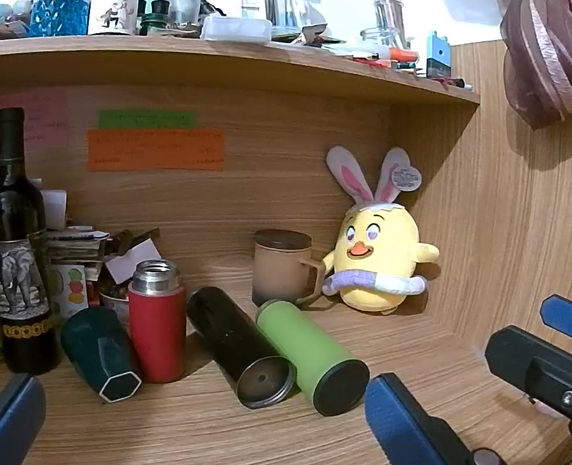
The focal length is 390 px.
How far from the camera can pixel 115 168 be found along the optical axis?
1.702 feet

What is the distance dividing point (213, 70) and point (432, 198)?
0.406 metres

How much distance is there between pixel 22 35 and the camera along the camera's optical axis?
28.0 cm

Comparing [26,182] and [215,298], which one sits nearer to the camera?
[26,182]

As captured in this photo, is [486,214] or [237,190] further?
[237,190]

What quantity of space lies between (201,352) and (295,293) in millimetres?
183

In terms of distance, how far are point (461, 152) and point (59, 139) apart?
60.2 cm

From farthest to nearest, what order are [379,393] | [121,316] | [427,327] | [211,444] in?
[427,327]
[121,316]
[211,444]
[379,393]

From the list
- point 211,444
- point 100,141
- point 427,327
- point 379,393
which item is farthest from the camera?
point 427,327

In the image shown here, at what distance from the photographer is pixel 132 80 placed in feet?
1.520

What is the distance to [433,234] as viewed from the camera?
62.0 centimetres

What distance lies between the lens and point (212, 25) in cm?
31.8

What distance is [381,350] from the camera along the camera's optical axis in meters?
0.503

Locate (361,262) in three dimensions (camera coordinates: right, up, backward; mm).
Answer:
(118, -45, -591)

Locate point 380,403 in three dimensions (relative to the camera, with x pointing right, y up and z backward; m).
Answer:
(0.030, -0.049, -0.102)

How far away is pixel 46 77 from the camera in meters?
0.382

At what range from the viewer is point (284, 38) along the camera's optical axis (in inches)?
15.51

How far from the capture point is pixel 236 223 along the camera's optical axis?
62.1cm

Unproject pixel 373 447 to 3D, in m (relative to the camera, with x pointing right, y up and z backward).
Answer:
(0.091, -0.196, -0.315)

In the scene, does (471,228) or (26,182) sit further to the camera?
(471,228)

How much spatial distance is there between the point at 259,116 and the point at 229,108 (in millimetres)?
50

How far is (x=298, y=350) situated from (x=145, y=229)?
31.1 centimetres

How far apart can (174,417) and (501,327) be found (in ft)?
1.492
